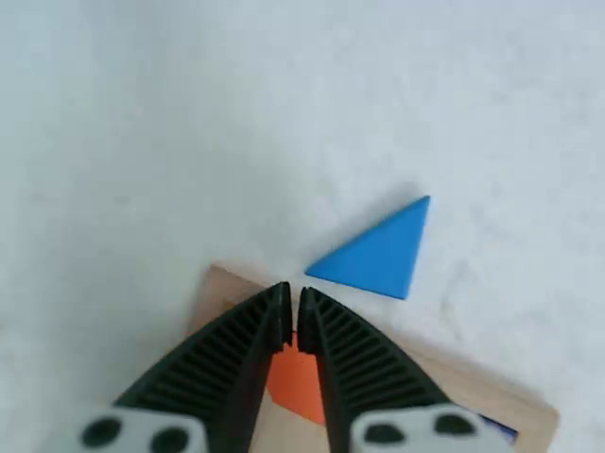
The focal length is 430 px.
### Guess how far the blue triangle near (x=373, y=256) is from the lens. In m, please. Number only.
0.143

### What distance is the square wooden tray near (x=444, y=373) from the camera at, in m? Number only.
0.144

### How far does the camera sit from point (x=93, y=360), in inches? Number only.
6.4

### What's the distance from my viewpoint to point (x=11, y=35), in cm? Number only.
15.2

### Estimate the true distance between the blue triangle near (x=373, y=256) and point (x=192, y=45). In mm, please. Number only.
93

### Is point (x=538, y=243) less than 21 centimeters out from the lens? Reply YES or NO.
YES.

